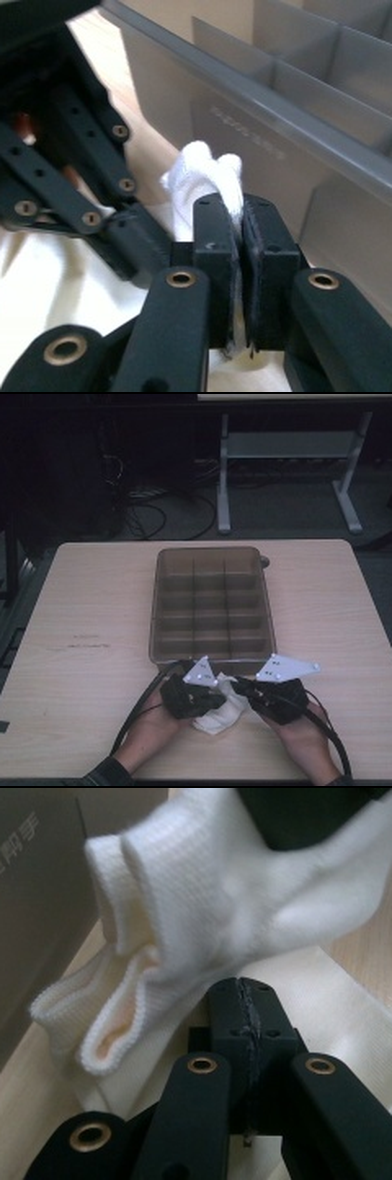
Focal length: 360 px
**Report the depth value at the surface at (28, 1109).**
About 0.104 m.

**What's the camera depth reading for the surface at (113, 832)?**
0.115 m, roughly.

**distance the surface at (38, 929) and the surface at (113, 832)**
roughly 0.042 m

